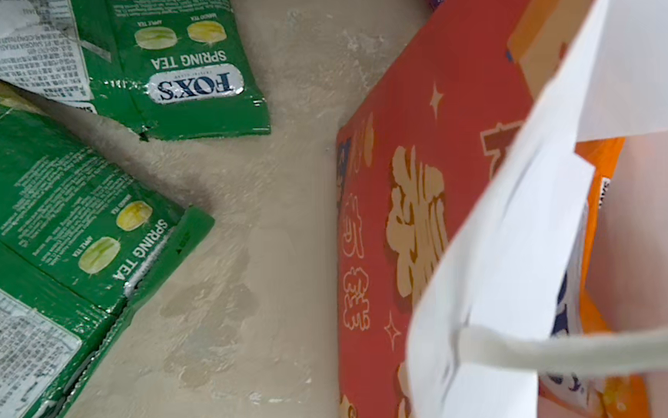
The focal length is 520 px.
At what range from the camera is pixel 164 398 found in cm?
31.0

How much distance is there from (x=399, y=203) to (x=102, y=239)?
7.02 inches

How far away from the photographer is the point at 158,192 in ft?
0.99

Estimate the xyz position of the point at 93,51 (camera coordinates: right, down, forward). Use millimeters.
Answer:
(-106, -68, 272)

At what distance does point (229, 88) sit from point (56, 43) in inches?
2.92

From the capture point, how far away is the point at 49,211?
0.28 m

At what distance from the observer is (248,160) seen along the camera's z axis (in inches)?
12.39

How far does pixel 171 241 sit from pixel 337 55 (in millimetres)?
135

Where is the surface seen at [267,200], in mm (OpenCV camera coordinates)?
(-34, -5, 315)

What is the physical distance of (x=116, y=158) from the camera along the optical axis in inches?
12.21

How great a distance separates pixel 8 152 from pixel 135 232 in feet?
0.20

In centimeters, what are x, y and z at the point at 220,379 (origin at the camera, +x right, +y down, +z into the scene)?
(-5.9, 8.9, 31.1)

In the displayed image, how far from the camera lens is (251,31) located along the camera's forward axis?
1.040 ft

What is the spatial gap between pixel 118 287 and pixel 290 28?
16.0 cm

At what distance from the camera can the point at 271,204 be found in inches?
12.40

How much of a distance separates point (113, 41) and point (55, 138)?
0.05 m

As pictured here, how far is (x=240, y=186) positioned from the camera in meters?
0.31

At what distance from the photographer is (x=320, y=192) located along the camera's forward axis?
1.039 feet
